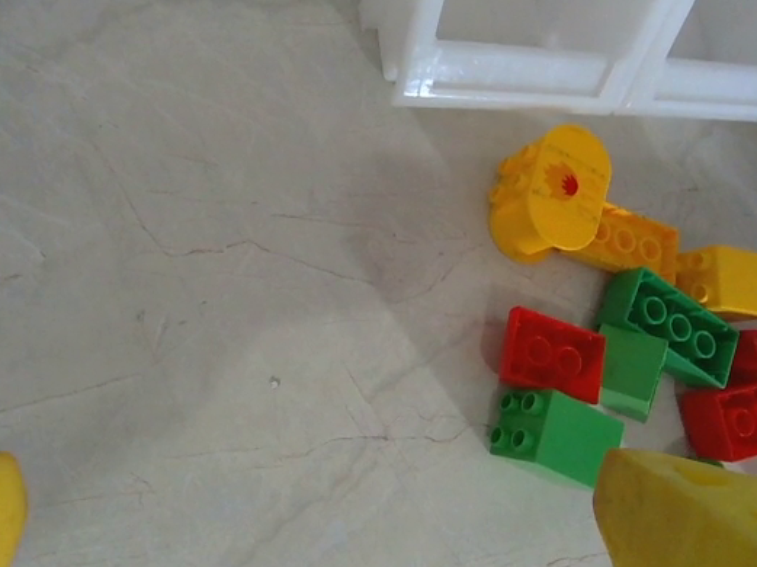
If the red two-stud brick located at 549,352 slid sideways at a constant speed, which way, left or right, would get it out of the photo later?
left

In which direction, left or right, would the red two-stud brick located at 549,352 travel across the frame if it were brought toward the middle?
left

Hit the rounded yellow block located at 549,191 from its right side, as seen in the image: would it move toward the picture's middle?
yes

